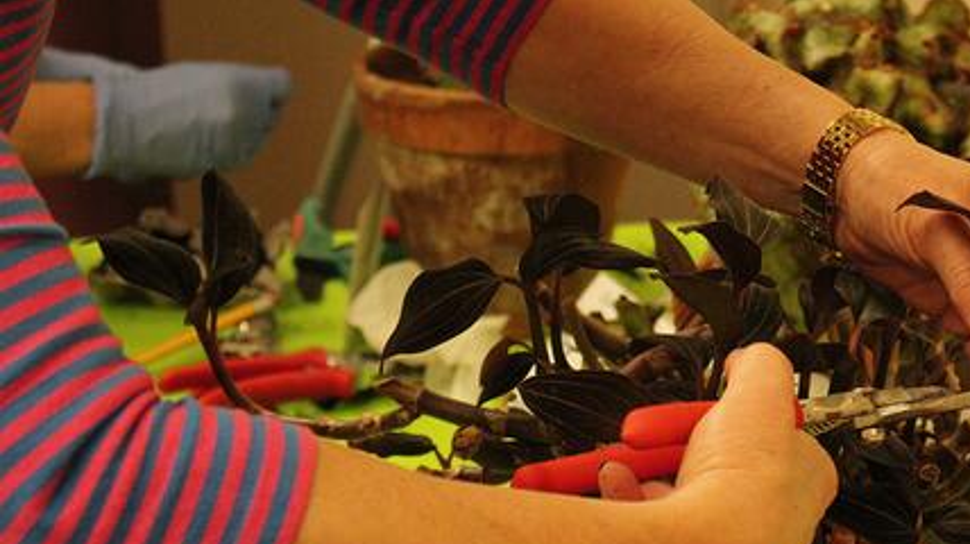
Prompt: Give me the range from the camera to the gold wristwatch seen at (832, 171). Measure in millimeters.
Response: 1119 millimeters from the camera.

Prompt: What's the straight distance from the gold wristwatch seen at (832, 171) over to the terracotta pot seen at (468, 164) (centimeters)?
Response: Around 55.4 centimeters, point to point.

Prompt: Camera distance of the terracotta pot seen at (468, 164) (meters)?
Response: 1.630 meters from the camera.

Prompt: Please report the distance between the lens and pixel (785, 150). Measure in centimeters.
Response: Maybe 113.6 centimeters.

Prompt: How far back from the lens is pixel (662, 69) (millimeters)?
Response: Somewhere near 1132 millimeters.

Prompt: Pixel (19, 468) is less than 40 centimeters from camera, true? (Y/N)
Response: N

